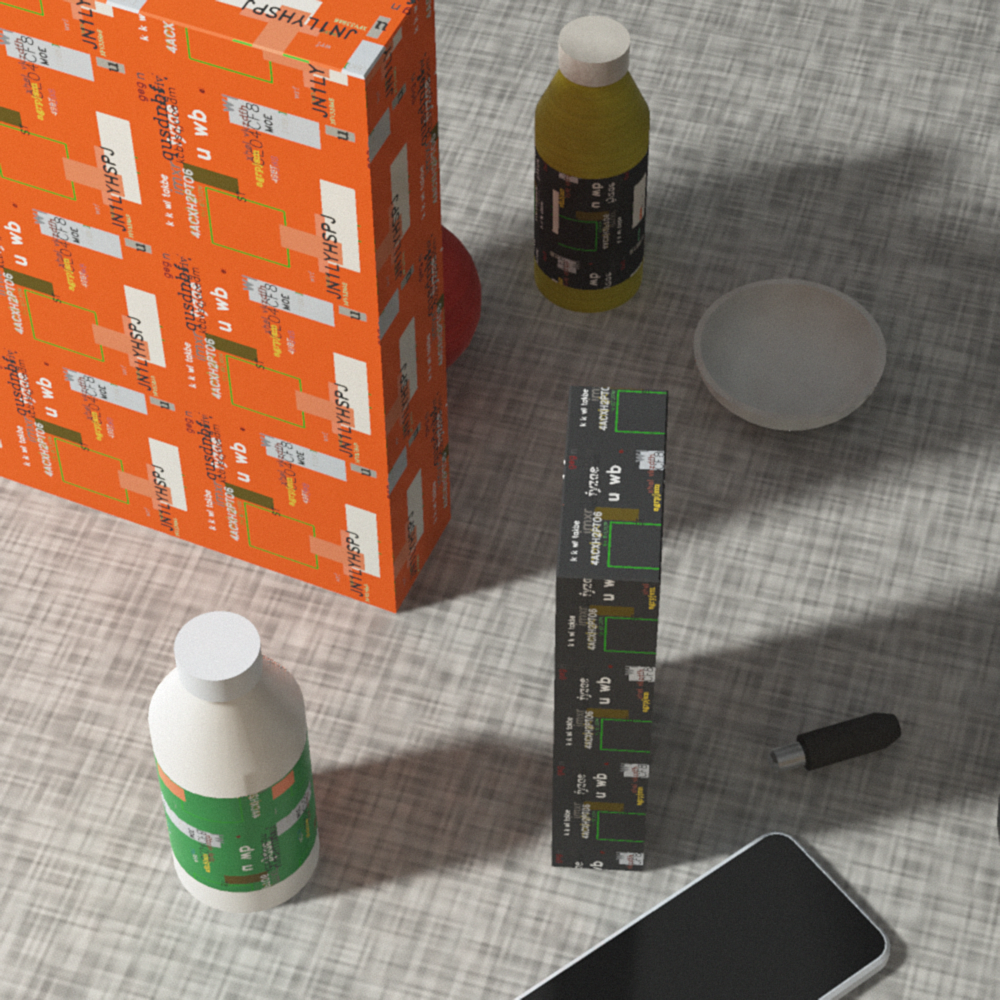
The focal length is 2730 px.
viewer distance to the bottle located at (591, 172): 46.0 in
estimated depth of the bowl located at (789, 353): 47.7 in
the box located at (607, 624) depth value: 36.5 in
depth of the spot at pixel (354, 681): 43.5 in
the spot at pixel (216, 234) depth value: 39.0 in
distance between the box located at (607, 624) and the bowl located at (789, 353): 12.6 in
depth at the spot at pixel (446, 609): 44.4 in
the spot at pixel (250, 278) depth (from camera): 39.5 in
